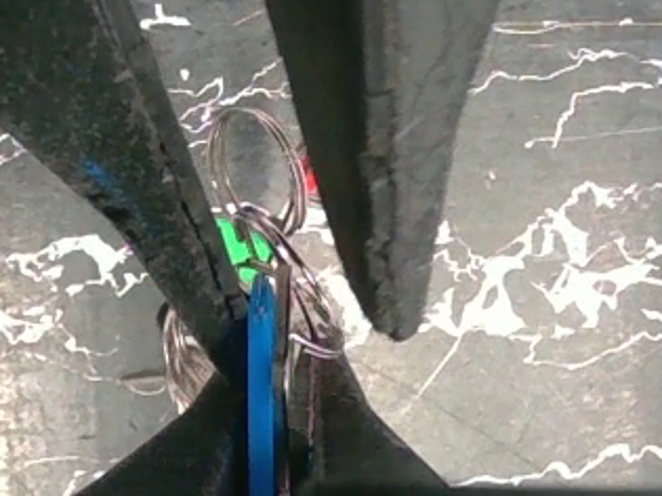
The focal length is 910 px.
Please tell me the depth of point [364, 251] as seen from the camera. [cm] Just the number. 10.5
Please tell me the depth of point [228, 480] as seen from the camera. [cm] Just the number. 8.9
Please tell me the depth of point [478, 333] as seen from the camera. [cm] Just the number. 31.8
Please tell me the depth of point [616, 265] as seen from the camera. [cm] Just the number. 32.6
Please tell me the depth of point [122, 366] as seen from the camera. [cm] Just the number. 30.1
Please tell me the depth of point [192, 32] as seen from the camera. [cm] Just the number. 30.7
